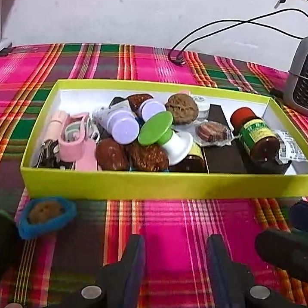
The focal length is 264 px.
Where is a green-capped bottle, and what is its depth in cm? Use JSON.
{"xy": [155, 129], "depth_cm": 20.0}
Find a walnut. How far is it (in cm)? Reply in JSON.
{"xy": [46, 212], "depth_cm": 16.4}
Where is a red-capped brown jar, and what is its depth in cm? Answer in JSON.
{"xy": [255, 135], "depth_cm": 23.3}
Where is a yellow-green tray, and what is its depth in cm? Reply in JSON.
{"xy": [170, 187], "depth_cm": 20.9}
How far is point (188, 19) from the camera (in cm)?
57.3
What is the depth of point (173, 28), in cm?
58.3
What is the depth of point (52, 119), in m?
0.245
